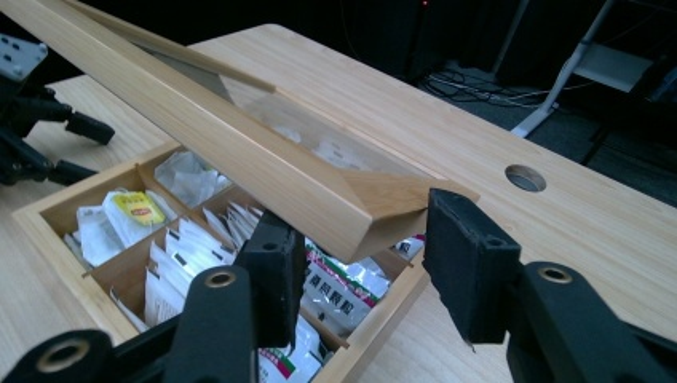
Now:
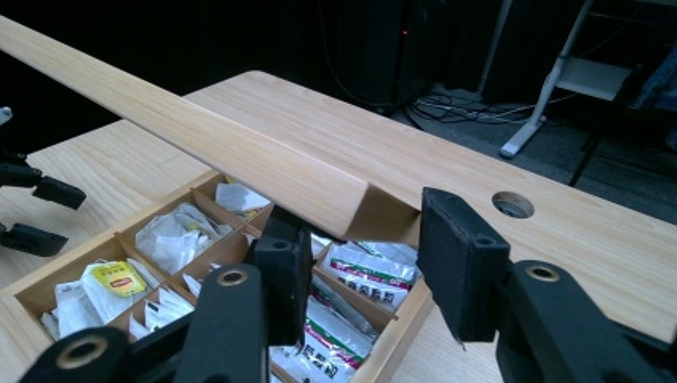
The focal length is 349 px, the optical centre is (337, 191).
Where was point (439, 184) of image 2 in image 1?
[454, 153]
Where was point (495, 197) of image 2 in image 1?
[508, 169]
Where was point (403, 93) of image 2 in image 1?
[416, 66]
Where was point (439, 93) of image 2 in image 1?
[453, 70]
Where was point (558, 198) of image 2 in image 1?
[570, 176]
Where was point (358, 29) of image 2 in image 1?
out of view
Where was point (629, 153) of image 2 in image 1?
[638, 148]
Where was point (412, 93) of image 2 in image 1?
[426, 67]
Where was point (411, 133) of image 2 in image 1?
[428, 100]
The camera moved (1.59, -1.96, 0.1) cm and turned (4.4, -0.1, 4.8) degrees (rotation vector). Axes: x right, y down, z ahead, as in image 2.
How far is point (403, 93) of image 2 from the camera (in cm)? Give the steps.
Match in image 1: (416, 66)
Lens distortion: small
Without the rotation = (416, 66) rotated by (-4.4, 0.1, -4.8) degrees = (405, 89)
Shift in y = 89 - 93 = -4 px, too small to triangulate
Depth ≈ 184.5 cm
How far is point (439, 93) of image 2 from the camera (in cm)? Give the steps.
Match in image 1: (453, 70)
Lens distortion: small
Without the rotation = (453, 70) rotated by (-4.4, 0.1, -4.8) degrees = (442, 90)
Shift in x = 442 - 439 = 3 px, too small to triangulate
Depth ≈ 222.2 cm
